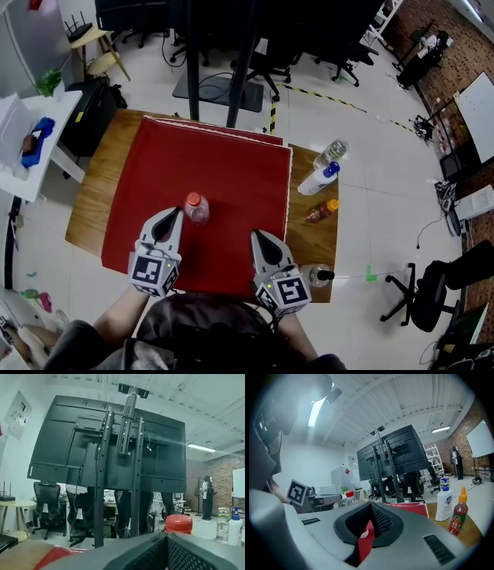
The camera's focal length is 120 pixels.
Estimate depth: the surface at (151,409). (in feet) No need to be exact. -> 9
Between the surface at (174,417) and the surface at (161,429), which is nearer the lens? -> surface at (161,429)
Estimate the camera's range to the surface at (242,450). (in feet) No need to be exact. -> 9
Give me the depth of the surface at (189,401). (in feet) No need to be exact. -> 7
